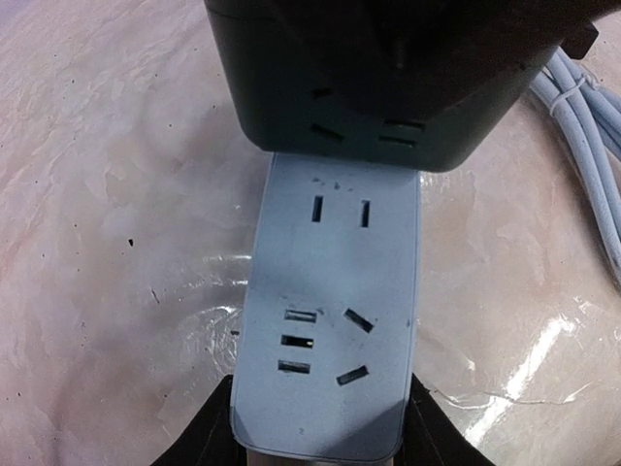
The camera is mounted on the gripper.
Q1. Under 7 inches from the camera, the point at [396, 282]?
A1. Yes

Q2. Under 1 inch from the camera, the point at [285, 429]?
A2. No

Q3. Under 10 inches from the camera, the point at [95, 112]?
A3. Yes

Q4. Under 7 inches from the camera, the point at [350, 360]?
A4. Yes

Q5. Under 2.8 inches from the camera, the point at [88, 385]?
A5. No

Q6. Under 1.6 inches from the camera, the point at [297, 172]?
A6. No

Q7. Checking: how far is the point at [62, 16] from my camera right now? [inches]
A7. 8.2 inches

